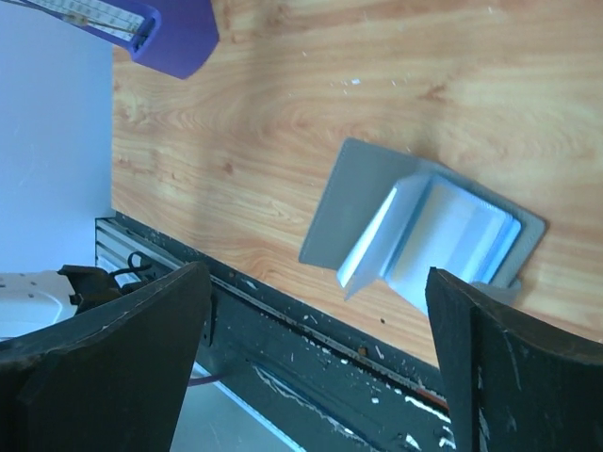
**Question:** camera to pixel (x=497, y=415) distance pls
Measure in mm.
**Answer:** 81

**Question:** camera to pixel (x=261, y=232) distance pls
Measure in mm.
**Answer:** 444

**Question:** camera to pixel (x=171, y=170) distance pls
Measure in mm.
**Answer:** 573

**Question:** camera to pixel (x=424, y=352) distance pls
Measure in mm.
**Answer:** 311

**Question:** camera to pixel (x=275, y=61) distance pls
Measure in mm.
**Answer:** 406

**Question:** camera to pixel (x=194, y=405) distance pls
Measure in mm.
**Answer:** 579

